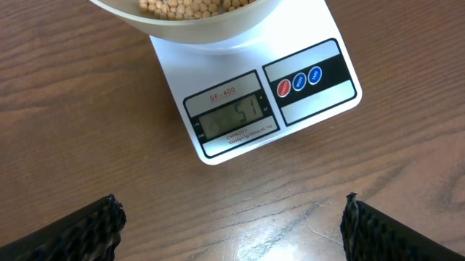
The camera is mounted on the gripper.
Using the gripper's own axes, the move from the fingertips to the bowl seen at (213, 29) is 0.4 inches left, 2.6 inches up and 2.9 inches forward.
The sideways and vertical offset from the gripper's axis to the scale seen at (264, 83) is 1.0 inches right and 0.8 inches up.
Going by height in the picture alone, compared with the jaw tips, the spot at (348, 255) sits lower.
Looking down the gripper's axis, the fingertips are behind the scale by 4.9 inches.
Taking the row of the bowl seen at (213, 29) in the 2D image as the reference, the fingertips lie below it.
